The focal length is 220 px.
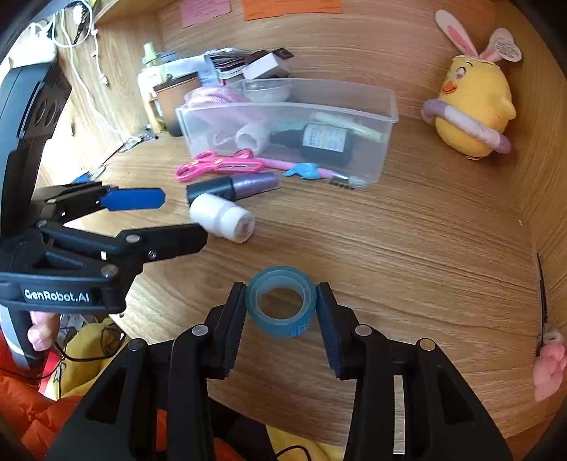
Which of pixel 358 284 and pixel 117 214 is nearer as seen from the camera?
pixel 358 284

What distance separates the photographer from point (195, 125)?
0.24m

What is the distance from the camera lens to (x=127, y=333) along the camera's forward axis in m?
0.12

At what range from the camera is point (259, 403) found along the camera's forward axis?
0.09 meters

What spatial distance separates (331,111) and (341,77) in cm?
28.2

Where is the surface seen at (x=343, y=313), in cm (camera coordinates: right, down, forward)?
(2.8, 3.3, 8.8)

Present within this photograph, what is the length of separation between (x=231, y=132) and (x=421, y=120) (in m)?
0.38

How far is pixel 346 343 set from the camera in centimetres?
7.0

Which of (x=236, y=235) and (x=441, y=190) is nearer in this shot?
(x=236, y=235)

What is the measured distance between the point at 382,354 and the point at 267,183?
17.5 centimetres

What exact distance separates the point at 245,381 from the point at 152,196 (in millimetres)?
158

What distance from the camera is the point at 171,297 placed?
143 mm

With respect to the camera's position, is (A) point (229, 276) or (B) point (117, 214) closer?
(A) point (229, 276)

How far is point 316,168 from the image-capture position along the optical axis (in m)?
0.21

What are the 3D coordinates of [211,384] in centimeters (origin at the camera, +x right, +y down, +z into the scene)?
(-4.0, 8.7, 10.3)

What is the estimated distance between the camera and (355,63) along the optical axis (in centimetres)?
30.8

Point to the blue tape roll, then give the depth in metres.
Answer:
[281,301], 0.136 metres

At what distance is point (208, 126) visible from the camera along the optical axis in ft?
0.77
